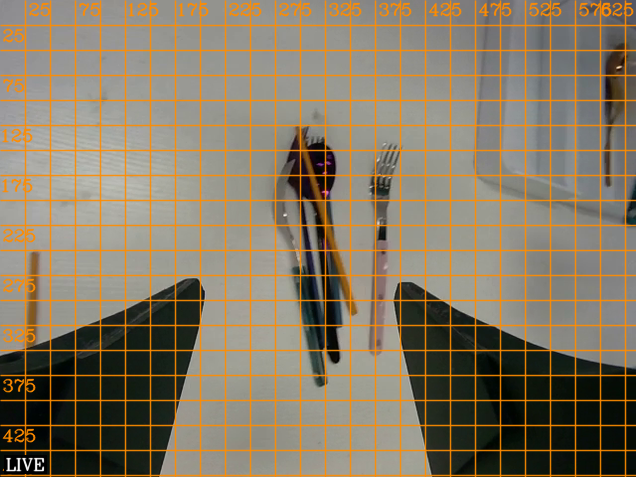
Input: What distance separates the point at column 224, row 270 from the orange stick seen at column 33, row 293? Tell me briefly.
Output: Roughly 14.3 cm.
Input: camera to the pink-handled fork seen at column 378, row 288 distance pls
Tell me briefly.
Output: Maybe 39.2 cm.
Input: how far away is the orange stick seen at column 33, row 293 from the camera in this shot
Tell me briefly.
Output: About 28.8 cm.
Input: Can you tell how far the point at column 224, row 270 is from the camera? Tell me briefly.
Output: Maybe 34.2 cm.
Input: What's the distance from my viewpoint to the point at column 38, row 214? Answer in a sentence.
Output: I'd say 29.3 cm.
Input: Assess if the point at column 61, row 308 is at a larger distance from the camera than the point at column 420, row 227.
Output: no
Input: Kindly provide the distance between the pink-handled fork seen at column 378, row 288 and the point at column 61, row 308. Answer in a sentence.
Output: It's about 27.6 cm.
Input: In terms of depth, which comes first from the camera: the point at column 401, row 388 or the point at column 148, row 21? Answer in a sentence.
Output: The point at column 148, row 21 is the nearer one.
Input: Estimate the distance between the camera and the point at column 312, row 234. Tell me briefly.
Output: Approximately 37.5 cm.
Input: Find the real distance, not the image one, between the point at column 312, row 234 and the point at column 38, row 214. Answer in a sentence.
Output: I get 22.5 cm.
